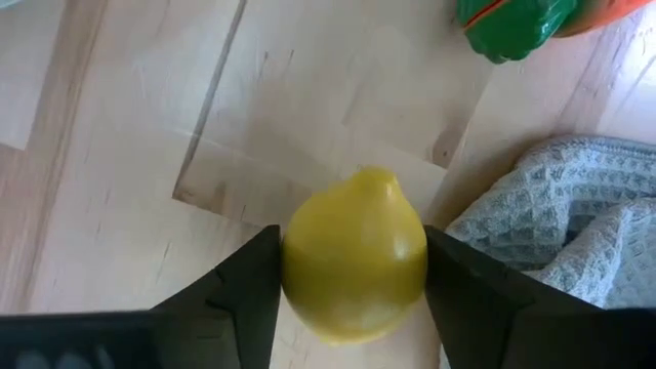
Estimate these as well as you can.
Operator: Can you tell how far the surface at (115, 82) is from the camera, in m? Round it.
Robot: I'd say 0.10 m.
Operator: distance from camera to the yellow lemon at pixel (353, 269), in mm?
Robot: 89 mm from the camera.
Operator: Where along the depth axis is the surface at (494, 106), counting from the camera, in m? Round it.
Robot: Roughly 0.13 m.
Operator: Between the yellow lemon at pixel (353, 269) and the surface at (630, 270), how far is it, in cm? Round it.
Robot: I get 11 cm.
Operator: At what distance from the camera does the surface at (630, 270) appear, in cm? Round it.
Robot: Estimated at 12 cm.
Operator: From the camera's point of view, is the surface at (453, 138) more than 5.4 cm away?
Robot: Yep
